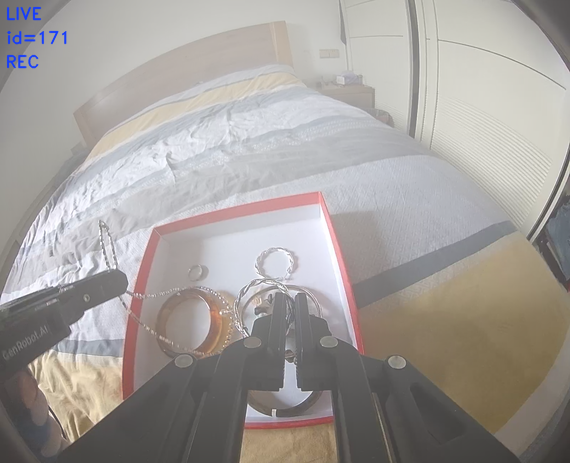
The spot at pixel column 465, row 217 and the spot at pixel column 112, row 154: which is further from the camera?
spot at pixel column 112, row 154

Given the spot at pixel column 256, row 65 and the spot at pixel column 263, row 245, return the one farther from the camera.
spot at pixel column 256, row 65

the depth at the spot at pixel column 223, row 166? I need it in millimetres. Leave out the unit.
383

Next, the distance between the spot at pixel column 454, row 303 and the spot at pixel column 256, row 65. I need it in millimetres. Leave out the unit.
1741

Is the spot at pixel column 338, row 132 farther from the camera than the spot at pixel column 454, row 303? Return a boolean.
True

